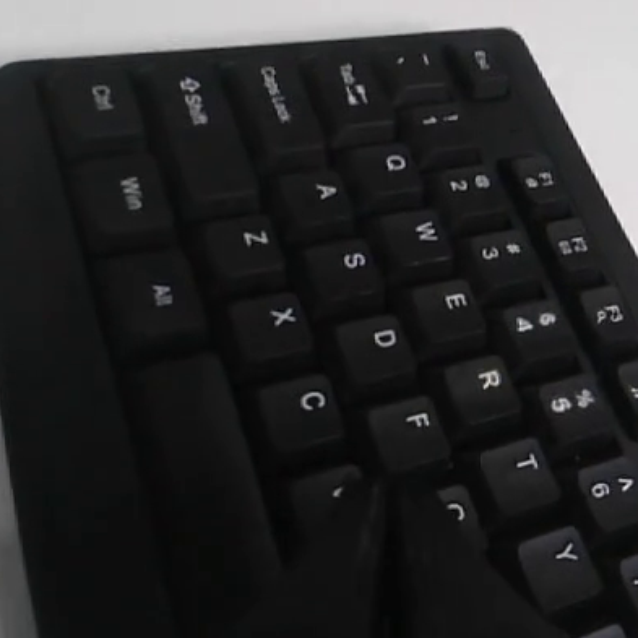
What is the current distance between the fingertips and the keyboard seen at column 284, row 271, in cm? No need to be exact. 7
